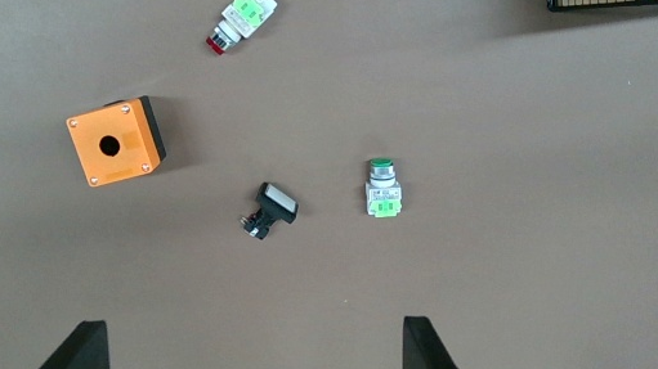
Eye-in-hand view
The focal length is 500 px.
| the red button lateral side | Left |
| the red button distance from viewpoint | 20.8 inches |
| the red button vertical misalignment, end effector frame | Up 6.2 inches |
